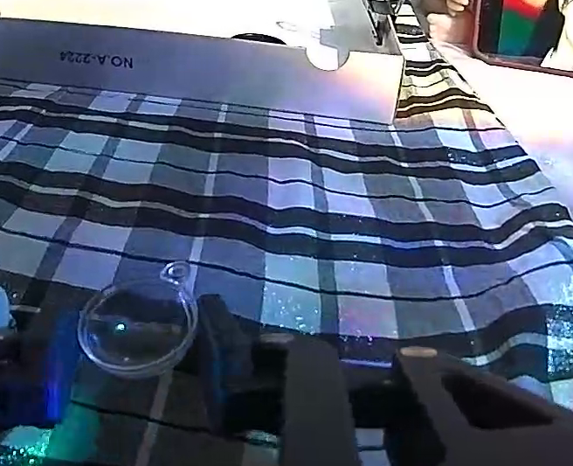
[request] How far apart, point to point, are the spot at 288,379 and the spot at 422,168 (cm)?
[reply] roughly 21.0 centimeters
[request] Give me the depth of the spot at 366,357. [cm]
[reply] About 18.5 centimeters.
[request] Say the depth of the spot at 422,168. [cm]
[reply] It's roughly 28.1 centimeters from the lens.
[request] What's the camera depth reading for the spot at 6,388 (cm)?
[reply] It's roughly 8.4 centimeters from the lens.
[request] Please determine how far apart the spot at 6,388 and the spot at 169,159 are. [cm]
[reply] Just about 17.9 centimeters.
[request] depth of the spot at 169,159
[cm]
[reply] Somewhere near 25.5 centimeters.
